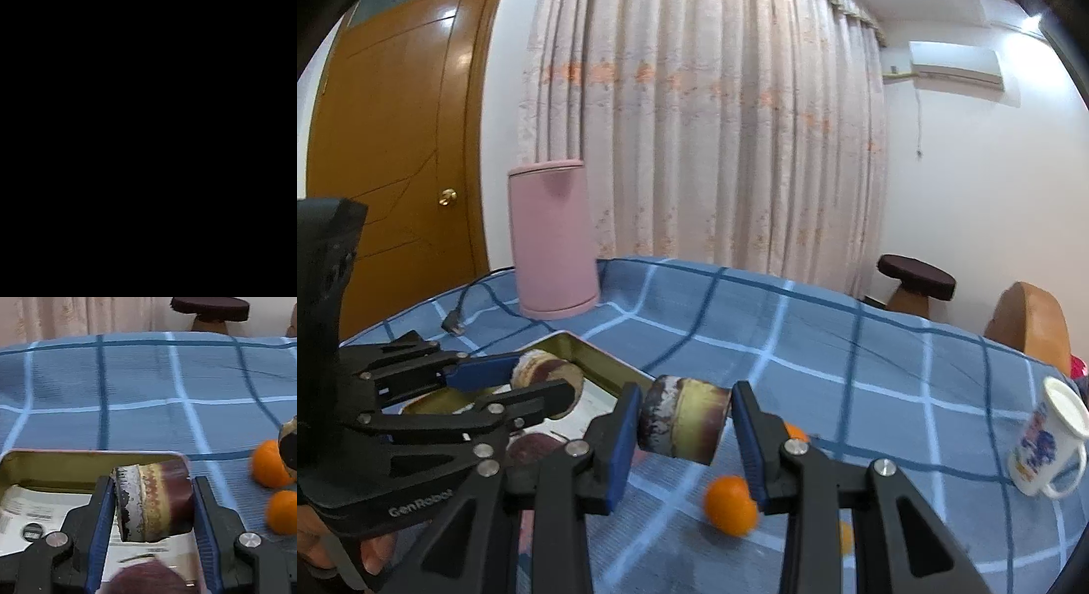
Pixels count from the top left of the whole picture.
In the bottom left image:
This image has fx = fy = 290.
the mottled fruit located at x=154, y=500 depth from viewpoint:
108 mm
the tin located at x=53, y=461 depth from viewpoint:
226 mm
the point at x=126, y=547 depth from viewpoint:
203 mm
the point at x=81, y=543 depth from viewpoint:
81 mm
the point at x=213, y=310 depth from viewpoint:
1872 mm
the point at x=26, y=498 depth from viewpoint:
234 mm
